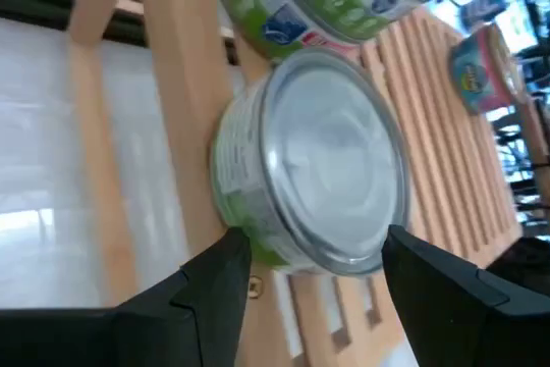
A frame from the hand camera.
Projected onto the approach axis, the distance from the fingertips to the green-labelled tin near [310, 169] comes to 0.012 m.
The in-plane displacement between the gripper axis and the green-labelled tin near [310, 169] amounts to 0.002 m to the left and 0.022 m up.
